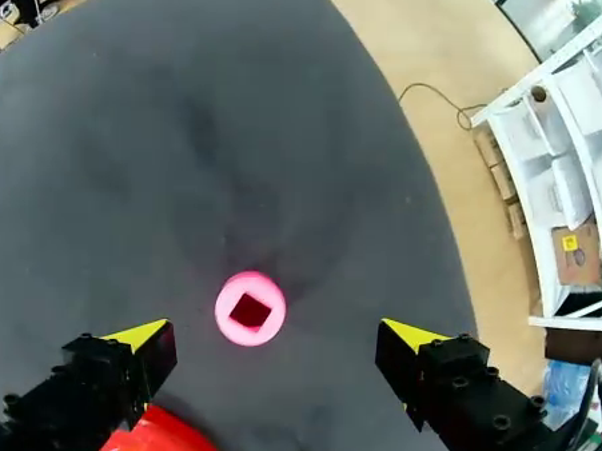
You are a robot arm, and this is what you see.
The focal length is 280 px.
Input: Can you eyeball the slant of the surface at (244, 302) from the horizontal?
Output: 10 degrees
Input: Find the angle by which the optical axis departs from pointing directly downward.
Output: 13 degrees
